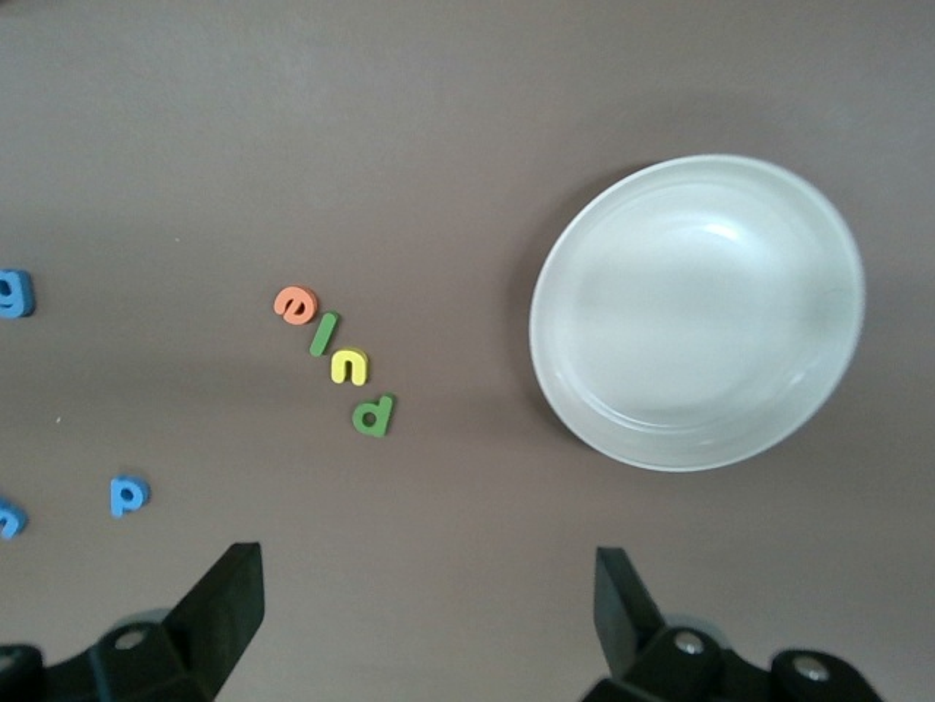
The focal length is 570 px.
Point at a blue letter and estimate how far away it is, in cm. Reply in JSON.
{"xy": [13, 291], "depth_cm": 37.7}
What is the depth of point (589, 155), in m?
0.341
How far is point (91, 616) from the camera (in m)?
0.475
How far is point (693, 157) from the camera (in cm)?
31.5
